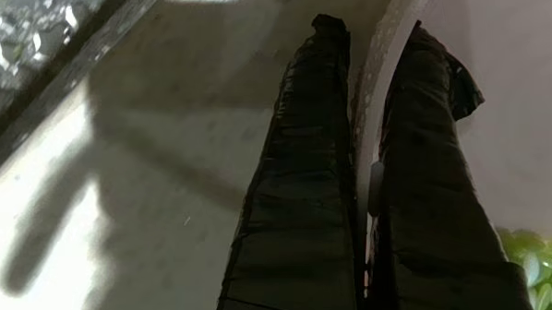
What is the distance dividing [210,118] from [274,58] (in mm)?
24

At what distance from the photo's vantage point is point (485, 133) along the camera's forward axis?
0.153m

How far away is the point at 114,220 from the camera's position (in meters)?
0.172

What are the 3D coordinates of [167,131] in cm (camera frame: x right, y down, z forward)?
(-2.8, -0.7, 16.0)

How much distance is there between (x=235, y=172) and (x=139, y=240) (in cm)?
3.5

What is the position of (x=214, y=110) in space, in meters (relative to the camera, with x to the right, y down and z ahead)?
(-0.016, -0.012, 0.157)

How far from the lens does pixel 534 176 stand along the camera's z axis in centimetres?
16.0

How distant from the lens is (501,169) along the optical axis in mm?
158

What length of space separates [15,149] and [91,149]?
2.1 centimetres

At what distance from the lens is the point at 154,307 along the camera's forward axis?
0.185m

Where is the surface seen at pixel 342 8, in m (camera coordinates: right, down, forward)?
(0.017, -0.037, 0.147)

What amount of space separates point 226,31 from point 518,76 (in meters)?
0.074

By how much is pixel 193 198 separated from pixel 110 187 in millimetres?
23

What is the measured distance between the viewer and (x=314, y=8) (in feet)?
0.481

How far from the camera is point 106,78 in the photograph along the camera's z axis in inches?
6.09

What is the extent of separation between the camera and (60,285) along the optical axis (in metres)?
0.182

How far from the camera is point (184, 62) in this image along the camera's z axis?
0.152 meters
